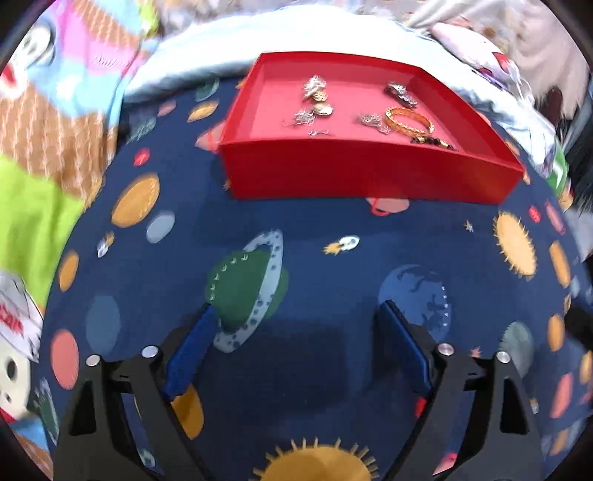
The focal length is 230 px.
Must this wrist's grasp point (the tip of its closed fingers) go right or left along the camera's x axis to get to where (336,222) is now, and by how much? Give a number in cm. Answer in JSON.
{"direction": "right", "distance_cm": 2.5}

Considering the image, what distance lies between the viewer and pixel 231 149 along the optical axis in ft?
0.364

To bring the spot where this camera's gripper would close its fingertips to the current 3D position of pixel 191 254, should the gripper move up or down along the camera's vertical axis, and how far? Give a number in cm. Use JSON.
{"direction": "up", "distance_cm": 2.6}

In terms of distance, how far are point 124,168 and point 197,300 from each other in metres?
0.183

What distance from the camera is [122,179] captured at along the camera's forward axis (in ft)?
0.575

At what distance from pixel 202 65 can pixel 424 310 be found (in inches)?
15.99

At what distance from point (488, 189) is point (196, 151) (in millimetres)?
258

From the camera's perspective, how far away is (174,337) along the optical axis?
77 mm

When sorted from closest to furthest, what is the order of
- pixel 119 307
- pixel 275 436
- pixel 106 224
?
pixel 275 436, pixel 119 307, pixel 106 224

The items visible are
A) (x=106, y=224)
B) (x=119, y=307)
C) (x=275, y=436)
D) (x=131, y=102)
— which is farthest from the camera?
(x=131, y=102)

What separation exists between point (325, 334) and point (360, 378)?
0.099 feet

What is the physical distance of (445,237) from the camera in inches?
5.33

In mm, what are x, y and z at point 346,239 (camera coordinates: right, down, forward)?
(30, -1, 135)

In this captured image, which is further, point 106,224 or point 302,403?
point 106,224

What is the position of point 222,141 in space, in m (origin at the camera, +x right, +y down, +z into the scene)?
(-0.039, -0.053, 0.109)

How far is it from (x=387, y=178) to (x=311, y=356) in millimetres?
113

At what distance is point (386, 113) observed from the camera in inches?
8.10

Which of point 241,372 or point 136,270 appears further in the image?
point 136,270

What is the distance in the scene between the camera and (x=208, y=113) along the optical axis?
0.226 metres

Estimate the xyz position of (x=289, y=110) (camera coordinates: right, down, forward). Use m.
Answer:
(-0.008, -0.139, 0.215)

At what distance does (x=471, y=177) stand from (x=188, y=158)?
0.234m

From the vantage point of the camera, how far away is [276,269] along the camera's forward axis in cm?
12.6

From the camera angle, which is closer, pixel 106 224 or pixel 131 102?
pixel 106 224

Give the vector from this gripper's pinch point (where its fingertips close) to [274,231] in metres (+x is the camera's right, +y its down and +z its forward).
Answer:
(-0.013, -0.040, 0.008)

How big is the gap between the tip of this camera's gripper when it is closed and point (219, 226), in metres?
0.067

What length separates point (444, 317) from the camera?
4.33 inches

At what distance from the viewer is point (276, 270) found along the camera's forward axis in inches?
4.97
